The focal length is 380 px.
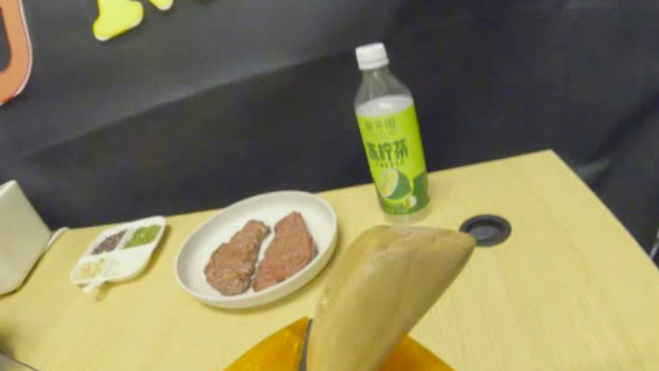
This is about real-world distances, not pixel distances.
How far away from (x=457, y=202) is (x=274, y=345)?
348mm

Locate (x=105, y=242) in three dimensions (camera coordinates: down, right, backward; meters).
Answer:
(0.112, -0.377, -0.540)

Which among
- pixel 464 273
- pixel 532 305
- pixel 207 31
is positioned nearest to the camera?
pixel 532 305

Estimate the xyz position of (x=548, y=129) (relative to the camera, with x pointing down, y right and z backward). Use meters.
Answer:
(-0.107, 0.380, -0.561)

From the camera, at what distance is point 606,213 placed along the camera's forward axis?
31.4 centimetres

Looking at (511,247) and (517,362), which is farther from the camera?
(511,247)

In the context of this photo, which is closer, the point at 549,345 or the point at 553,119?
the point at 549,345

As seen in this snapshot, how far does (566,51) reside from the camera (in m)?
0.481

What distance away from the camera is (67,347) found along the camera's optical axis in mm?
335

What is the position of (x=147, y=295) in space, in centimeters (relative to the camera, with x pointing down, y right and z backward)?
(15.7, -22.5, -40.4)

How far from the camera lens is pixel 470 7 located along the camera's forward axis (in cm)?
47.3

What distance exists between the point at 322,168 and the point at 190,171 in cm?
24.7

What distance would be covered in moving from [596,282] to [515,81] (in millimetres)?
401

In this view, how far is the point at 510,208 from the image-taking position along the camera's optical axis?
0.381m

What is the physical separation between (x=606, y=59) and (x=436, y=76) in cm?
31.9

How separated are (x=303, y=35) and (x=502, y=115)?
0.352 meters

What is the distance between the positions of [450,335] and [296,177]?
1.437 feet

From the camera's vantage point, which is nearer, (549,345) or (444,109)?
(549,345)

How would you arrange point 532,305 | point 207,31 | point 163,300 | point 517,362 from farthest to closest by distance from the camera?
point 207,31
point 163,300
point 532,305
point 517,362

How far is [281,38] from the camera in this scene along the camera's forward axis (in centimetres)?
53.1

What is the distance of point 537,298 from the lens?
10.43 inches

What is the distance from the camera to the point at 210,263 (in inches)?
16.24

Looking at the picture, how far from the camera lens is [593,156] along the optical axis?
1.882ft
